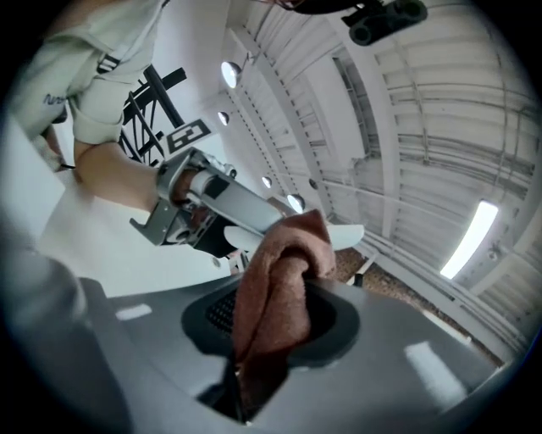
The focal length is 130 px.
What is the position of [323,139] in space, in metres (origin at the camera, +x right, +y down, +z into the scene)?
(1.027, -1.482, 2.318)

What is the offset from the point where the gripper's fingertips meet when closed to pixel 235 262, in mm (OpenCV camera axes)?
(-289, 352, 857)

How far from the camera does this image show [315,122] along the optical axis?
216.2 centimetres

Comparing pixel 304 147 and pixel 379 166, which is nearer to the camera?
pixel 379 166

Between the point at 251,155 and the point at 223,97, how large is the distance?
117.87 inches

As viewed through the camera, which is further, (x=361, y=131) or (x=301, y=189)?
(x=301, y=189)

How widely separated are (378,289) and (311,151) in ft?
10.612

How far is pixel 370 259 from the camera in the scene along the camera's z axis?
2.096 meters

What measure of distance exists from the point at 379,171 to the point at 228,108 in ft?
19.920

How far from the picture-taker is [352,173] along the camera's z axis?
1.927 metres

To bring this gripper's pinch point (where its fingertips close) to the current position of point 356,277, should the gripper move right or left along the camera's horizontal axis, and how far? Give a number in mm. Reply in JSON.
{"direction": "right", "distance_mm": 402}

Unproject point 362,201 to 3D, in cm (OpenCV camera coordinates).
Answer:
(187.1, -21.8, 233.6)

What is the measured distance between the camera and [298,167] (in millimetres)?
3936

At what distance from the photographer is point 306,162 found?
113.39 inches

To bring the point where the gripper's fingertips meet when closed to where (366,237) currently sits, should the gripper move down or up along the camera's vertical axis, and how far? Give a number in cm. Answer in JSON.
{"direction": "down", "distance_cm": 49.5}

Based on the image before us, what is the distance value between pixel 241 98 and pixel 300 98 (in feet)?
8.600

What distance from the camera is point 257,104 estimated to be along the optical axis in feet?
11.063

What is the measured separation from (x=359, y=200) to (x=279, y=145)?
311.5 cm

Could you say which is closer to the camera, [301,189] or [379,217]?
[379,217]

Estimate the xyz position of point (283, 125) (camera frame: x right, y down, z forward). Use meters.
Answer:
(0.285, -2.376, 3.106)

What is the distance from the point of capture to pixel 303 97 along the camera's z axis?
1922 millimetres

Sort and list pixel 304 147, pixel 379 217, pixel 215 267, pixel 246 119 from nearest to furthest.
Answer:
pixel 215 267 → pixel 379 217 → pixel 304 147 → pixel 246 119

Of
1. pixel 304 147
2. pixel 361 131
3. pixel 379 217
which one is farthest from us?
pixel 304 147

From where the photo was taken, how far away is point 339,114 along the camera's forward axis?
4.560 ft

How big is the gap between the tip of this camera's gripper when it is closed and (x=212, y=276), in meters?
0.418

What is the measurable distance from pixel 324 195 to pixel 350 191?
120.3 cm

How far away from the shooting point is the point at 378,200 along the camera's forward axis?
197.4 cm
